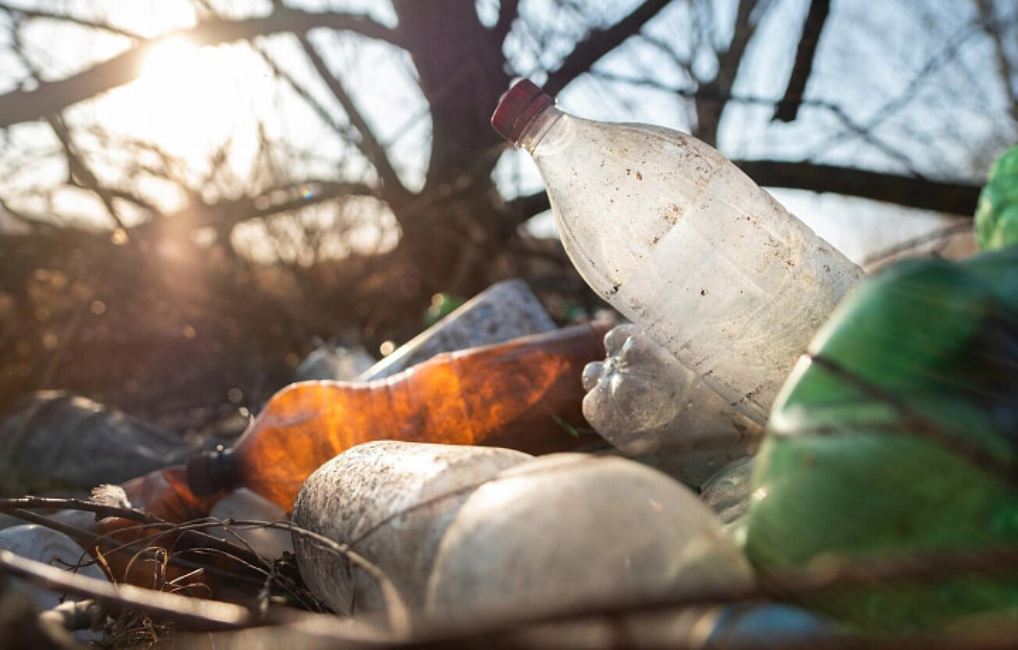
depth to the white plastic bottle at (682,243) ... 49.1 cm.
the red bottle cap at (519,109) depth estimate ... 46.6 cm.
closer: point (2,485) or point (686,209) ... Point (686,209).
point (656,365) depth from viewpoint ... 52.9 cm.
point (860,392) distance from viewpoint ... 27.9 cm.
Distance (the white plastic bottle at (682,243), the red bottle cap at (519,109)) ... 10.8 cm.
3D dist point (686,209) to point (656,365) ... 9.0 cm.
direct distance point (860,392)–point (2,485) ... 67.0 cm.
